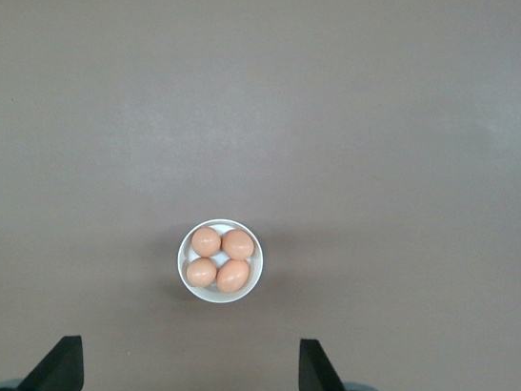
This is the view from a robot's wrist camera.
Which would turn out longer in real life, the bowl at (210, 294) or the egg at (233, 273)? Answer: The bowl.
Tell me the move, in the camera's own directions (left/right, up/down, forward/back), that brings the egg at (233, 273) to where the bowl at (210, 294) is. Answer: 3.2 cm to the left, 3.2 cm down and 1.3 cm forward.
